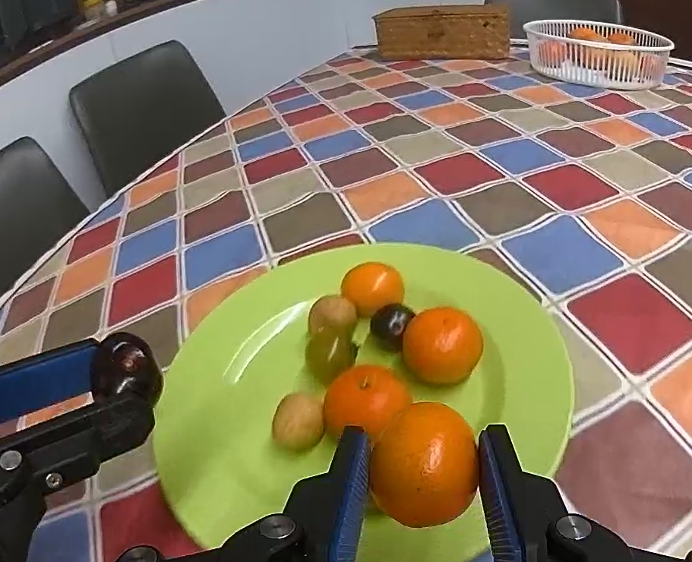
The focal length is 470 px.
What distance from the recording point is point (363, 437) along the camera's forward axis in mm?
114

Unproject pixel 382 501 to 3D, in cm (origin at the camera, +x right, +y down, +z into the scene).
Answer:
(0.8, 5.9, 11.6)

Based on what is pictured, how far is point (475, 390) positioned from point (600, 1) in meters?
1.16

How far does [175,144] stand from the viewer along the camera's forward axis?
105.8 cm

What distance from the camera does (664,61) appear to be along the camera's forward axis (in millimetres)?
561

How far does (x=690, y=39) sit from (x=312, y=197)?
2.19 meters

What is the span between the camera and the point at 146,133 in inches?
39.49

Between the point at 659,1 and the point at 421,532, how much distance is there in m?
2.35

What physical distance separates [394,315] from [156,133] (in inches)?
38.84

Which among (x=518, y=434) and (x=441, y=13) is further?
(x=441, y=13)

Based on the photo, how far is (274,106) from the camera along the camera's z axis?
2.351 ft

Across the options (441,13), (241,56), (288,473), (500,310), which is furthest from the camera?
(241,56)

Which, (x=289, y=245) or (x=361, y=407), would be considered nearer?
(x=361, y=407)

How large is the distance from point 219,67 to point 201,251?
1102 mm

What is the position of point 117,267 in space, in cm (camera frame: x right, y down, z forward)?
(-22.2, -1.6, 41.5)

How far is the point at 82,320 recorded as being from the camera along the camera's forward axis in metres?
0.36

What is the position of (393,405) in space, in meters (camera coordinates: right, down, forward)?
(0.020, 0.054, 0.198)

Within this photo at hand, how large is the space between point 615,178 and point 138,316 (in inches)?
16.86

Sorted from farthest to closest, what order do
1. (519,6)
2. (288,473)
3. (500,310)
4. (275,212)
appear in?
(519,6)
(275,212)
(500,310)
(288,473)

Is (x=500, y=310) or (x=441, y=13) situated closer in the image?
(x=500, y=310)

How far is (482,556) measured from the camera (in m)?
0.16

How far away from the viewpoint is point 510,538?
0.07 meters

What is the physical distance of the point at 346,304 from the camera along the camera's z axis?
0.26m
